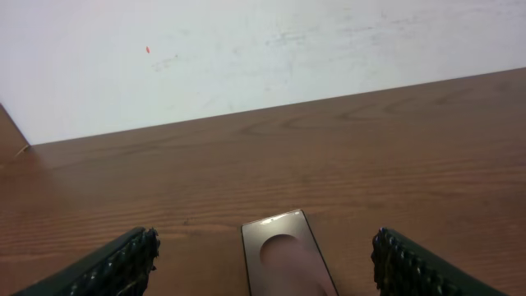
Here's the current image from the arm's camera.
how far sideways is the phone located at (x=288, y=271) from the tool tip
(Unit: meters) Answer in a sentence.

Lining my fingers up with the phone located at (x=288, y=271) takes a sideways move of 0.022 m right.

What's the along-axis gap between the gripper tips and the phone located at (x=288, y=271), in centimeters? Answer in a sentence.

The forward distance from the fingertips along the tool axis to the phone located at (x=288, y=271) is 10.4 cm.

